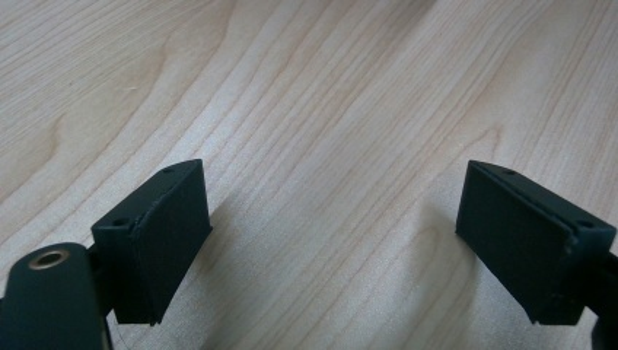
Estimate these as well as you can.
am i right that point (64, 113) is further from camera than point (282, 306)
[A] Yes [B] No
A
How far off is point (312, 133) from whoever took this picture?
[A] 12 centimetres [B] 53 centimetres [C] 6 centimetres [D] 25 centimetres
A
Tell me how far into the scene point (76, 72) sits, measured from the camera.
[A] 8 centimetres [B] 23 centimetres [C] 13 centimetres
C
